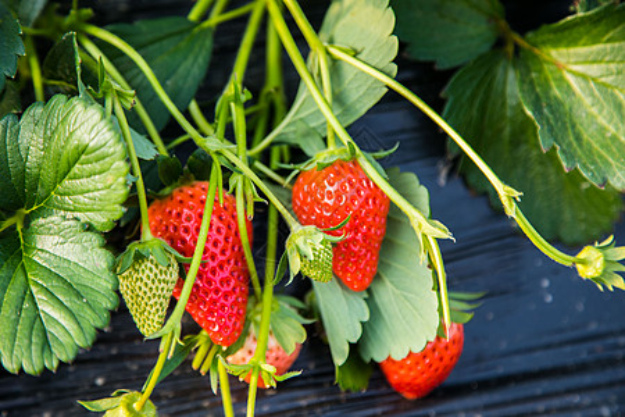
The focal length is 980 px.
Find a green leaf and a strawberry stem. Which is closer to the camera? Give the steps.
Green leaf: pixel (400, 285), depth ≈ 30.1 cm
Strawberry stem: pixel (470, 152), depth ≈ 26.6 cm
Comparison: 26.6 < 30.1
Answer: strawberry stem
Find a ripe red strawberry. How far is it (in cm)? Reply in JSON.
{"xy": [218, 257], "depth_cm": 27.9}
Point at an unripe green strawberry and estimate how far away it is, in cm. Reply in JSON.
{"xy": [149, 291], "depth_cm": 26.1}
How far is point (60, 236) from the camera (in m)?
0.265
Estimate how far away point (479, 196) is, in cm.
36.0
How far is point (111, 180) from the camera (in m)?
0.253
